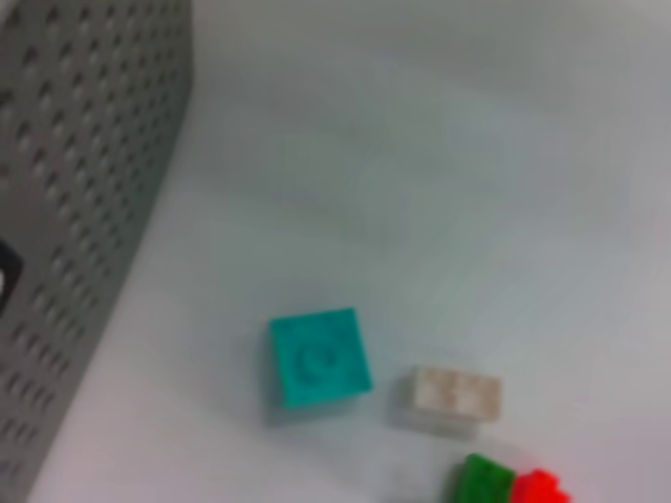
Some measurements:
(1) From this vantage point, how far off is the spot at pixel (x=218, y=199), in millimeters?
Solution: 250 mm
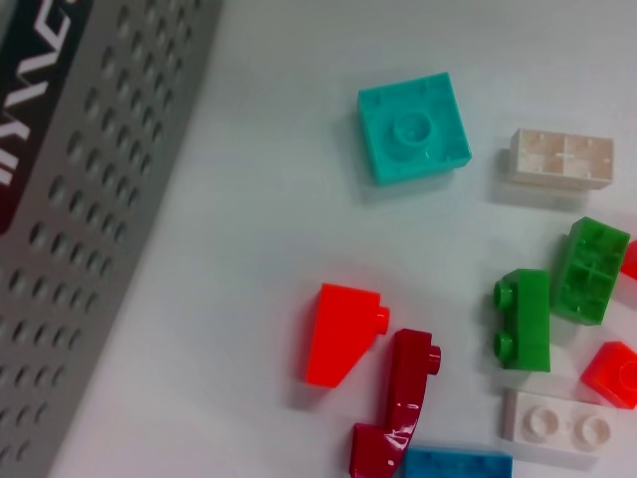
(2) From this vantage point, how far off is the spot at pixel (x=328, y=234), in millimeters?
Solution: 207 mm
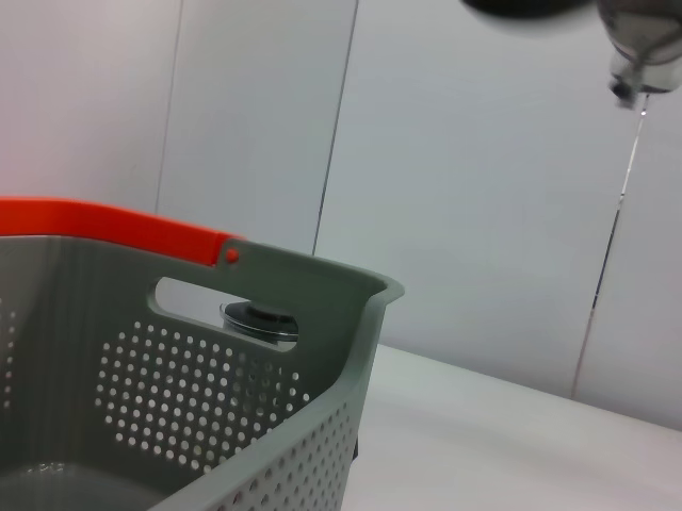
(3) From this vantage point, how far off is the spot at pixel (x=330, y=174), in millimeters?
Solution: 917 mm
